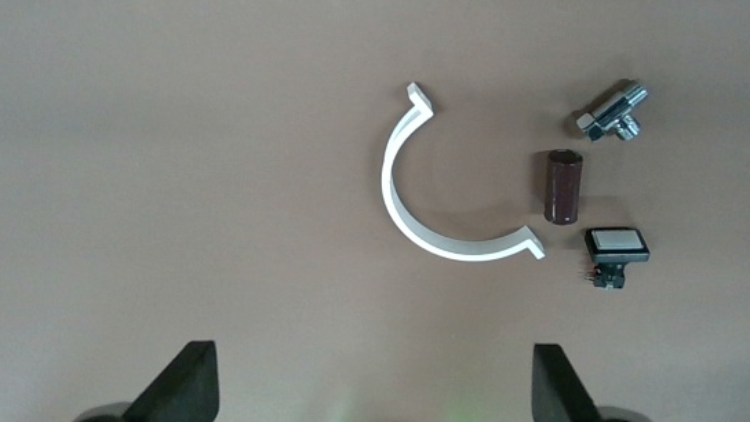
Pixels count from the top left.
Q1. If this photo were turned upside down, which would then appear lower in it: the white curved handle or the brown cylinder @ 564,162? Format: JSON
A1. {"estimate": "the brown cylinder"}

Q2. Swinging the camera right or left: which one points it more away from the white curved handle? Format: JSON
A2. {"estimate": "left"}

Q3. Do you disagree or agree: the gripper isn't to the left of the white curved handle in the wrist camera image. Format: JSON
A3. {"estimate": "disagree"}

